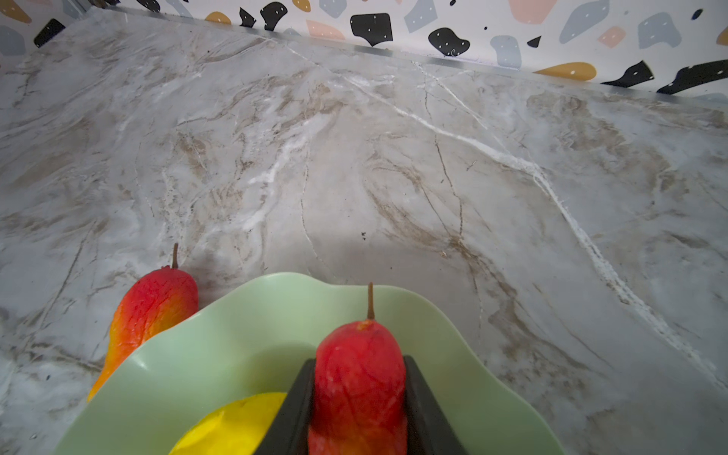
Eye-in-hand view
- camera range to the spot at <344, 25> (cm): 34.4
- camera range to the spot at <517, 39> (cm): 28.4
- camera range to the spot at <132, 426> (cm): 12.4
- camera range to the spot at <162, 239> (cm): 22.6
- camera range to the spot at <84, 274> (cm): 21.7
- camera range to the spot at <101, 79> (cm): 33.8
